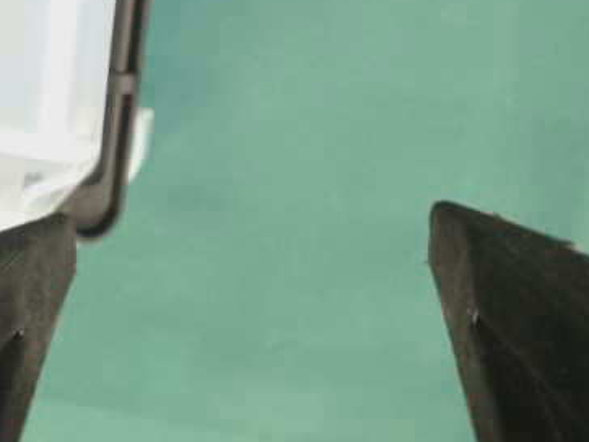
Is the surface at (x=143, y=423) nearer than 1000 mm to the camera or not? (Y/N) -> Y
Taking 1000 mm as the threshold, is the surface at (x=319, y=254) beyond it from the camera? (Y/N) -> N
In terms of distance to the camera, which is greater: the surface at (x=536, y=338) or the surface at (x=305, y=272)? -> surface at (x=305, y=272)
At what distance from the camera does the surface at (x=415, y=143) appear? In millimeters, please. -> 392
Depth to the surface at (x=471, y=2), please. In millimeters, please. -> 376
Let me know the depth of the surface at (x=454, y=33). In millimeters, please. -> 379
